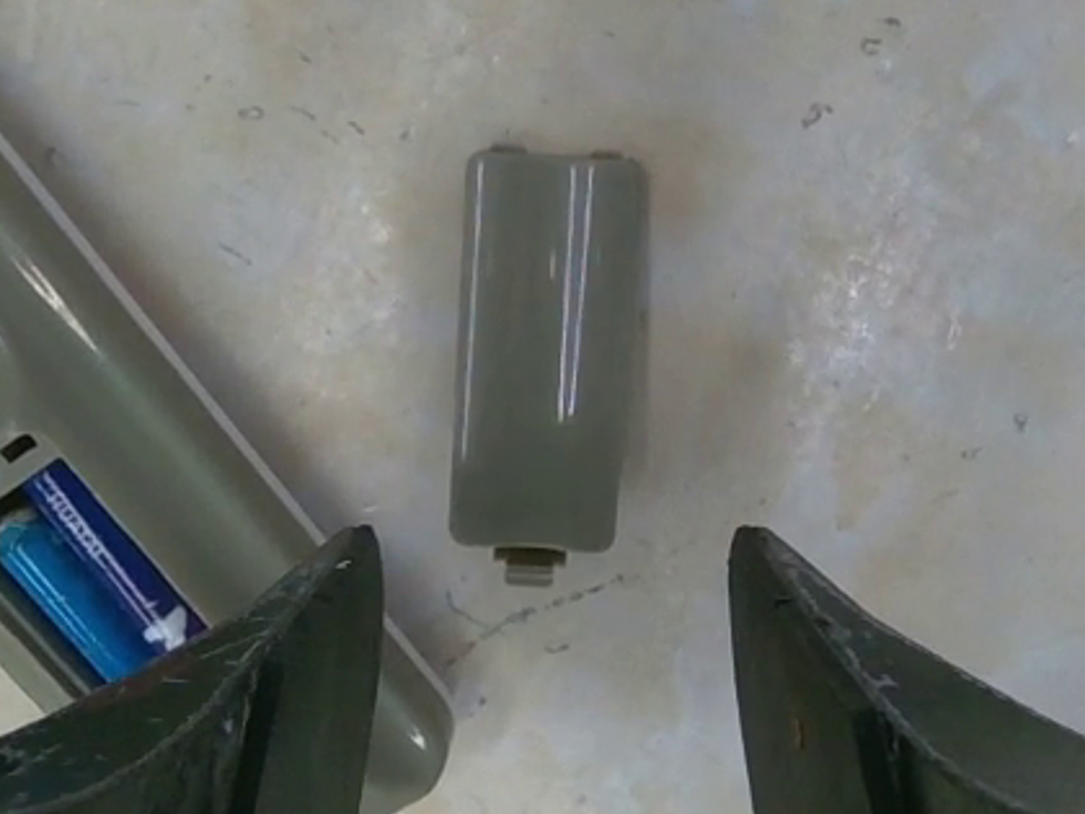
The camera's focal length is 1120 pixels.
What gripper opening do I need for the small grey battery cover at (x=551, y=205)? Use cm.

approximately 2.5 cm

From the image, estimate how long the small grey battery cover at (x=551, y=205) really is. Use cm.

approximately 6.1 cm

